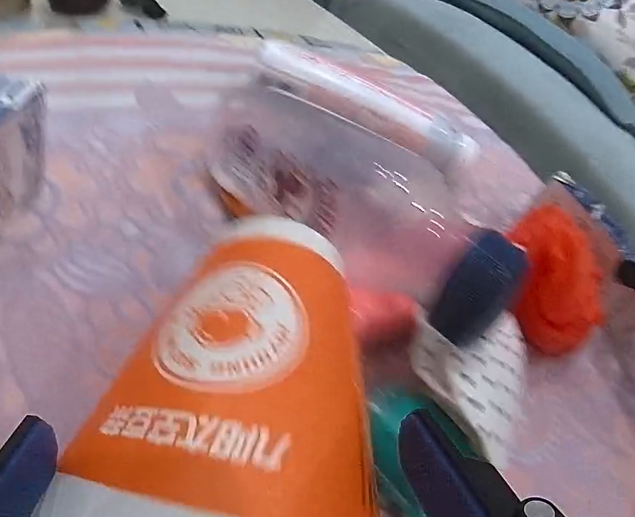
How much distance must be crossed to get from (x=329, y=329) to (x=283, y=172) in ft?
0.26

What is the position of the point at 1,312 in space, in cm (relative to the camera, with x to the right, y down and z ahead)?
(-11.4, 1.9, 13.8)

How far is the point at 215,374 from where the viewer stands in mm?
100

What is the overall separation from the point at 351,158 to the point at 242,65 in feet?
0.77

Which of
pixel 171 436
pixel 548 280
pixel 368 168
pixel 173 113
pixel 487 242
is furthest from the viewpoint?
pixel 173 113

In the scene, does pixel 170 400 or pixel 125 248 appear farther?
pixel 125 248

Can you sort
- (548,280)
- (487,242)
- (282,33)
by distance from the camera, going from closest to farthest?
1. (487,242)
2. (548,280)
3. (282,33)

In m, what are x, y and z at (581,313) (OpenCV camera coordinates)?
(0.136, 0.024, 0.205)

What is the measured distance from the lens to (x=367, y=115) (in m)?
0.30

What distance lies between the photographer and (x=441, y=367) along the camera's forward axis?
5.85 inches

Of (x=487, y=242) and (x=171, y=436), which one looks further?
(x=487, y=242)

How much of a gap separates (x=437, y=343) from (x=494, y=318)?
2.3cm

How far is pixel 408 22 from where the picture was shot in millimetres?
909

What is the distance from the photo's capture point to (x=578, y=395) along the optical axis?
0.24 meters

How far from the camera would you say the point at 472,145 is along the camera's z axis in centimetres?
32.3

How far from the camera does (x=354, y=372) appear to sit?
0.12 m

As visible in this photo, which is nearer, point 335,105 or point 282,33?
point 335,105

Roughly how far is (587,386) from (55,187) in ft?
1.06

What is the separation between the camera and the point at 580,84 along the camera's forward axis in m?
0.94

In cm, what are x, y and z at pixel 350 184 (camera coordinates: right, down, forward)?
(1.3, -2.7, 16.8)

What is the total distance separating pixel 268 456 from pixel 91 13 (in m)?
0.45

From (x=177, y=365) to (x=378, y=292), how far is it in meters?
0.10

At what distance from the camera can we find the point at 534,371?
0.24 metres
